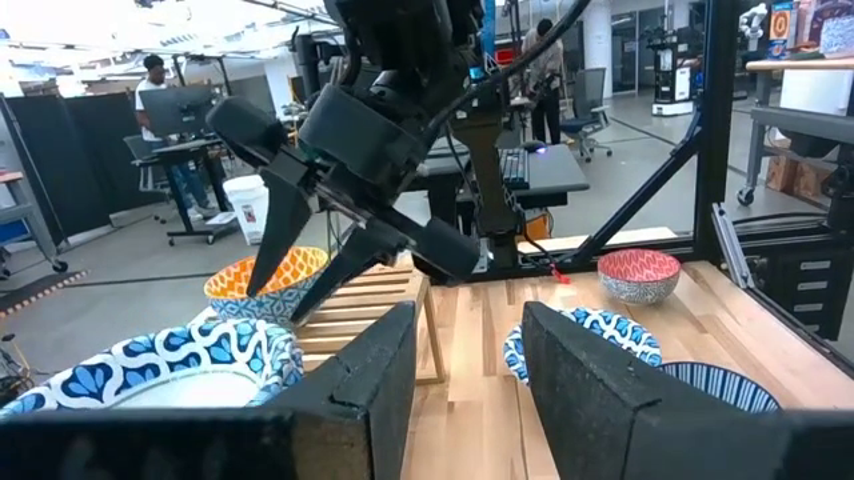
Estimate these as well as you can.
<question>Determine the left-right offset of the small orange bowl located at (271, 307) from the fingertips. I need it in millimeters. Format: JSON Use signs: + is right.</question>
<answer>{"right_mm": -150}</answer>
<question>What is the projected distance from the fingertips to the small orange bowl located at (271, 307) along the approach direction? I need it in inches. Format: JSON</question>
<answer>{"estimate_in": 9.4}</answer>
